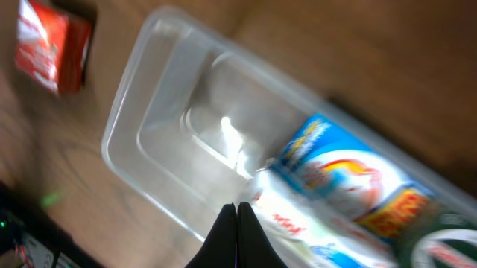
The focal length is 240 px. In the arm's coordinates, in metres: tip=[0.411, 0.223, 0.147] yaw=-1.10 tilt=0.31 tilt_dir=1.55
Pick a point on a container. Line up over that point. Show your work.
Container: pixel (211, 111)
Where the gripper would land: (280, 126)
Error right in the image ≈ -0.073 m
Error up in the image ≈ 0.011 m
Image right, in the arm's axes = (cos(yaw), sin(yaw)) = (cos(-1.10), sin(-1.10)) = (0.454, -0.891)
Image up, in the arm's axes = (-sin(yaw), cos(yaw)) = (0.891, 0.454)
Move = error right × image right + error up × image up = -0.073 × (0.454, -0.891) + 0.011 × (0.891, 0.454) = (-0.023, 0.070) m
Target = tip + move = (0.411, 0.223) + (-0.023, 0.070) = (0.388, 0.293) m
Length of the move = √((-0.023)² + 0.070²) = 0.074 m
Lined up before the move (within 0.02 m)? 0.074 ≥ 0.02, so no
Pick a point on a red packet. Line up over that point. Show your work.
Red packet: pixel (54, 33)
Where the gripper would land: (280, 126)
Error right in the image ≈ -0.229 m
Error up in the image ≈ 0.088 m
Image right, in the arm's axes = (cos(yaw), sin(yaw)) = (cos(-1.10), sin(-1.10)) = (0.454, -0.891)
Image up, in the arm's axes = (-sin(yaw), cos(yaw)) = (0.891, 0.454)
Move = error right × image right + error up × image up = -0.229 × (0.454, -0.891) + 0.088 × (0.891, 0.454) = (-0.026, 0.244) m
Target = tip + move = (0.411, 0.223) + (-0.026, 0.244) = (0.385, 0.467) m
Length of the move = √((-0.026)² + 0.244²) = 0.245 m
Lined up before the move (within 0.02 m)? 0.245 ≥ 0.02, so no
